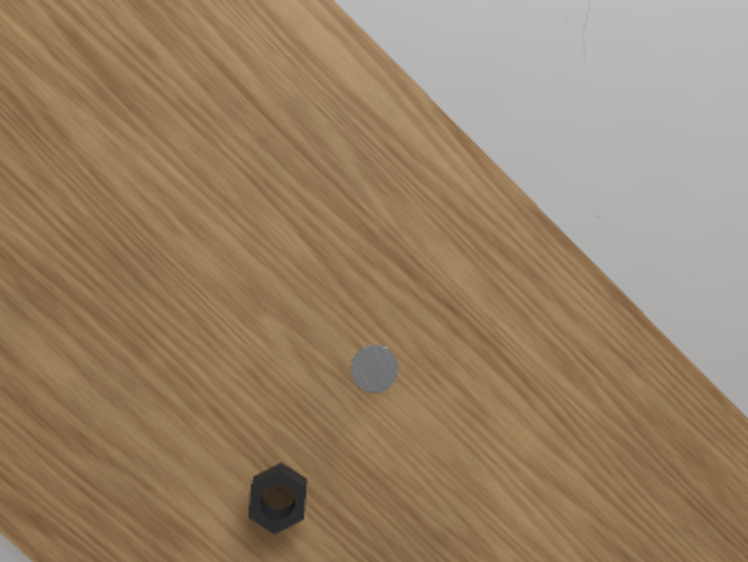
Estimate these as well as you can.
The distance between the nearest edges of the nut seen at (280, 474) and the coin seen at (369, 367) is 50 millimetres.
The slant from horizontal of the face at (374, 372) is 0°.
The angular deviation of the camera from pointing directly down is 5°.
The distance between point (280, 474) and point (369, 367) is 64 millimetres.
